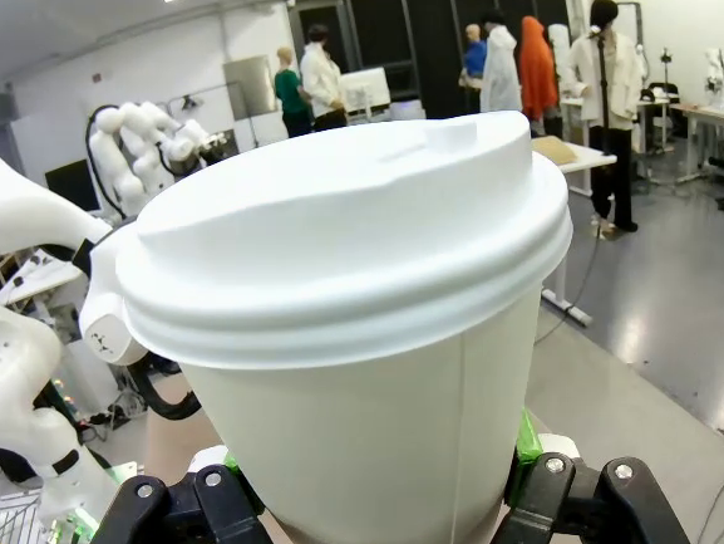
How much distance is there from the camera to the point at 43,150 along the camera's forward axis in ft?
16.375

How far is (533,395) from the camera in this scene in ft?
5.912

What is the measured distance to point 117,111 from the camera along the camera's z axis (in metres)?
1.757

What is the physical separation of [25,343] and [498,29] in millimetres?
3706

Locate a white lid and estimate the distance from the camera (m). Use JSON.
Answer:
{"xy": [345, 253], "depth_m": 0.060}

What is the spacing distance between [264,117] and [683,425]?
556.9 cm

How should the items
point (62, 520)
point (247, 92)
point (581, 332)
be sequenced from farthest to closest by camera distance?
point (247, 92), point (581, 332), point (62, 520)

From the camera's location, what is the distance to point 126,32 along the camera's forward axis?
4.833 m

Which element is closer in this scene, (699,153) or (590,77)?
(590,77)

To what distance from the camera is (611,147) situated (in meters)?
2.691

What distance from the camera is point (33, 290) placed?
177.7 cm

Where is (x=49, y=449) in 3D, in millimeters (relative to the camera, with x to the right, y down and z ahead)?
(-515, 287, 588)

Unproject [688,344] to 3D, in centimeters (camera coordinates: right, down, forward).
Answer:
(158.2, 33.7, 180.0)

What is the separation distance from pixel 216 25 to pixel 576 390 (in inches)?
227.58

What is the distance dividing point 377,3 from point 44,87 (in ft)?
15.332

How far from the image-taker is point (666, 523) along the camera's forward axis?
0.223 ft

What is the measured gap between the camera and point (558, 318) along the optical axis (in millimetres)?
2249

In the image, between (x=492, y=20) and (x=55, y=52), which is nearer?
(x=492, y=20)
